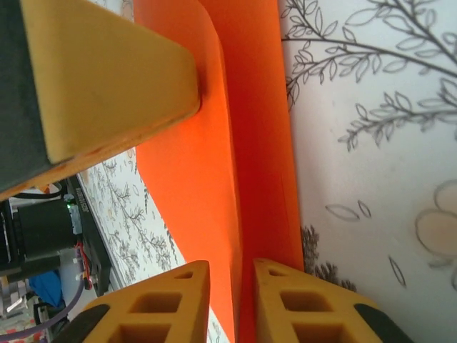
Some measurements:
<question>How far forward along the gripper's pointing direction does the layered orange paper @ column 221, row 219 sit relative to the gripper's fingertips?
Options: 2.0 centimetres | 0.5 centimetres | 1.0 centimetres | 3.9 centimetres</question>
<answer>2.0 centimetres</answer>
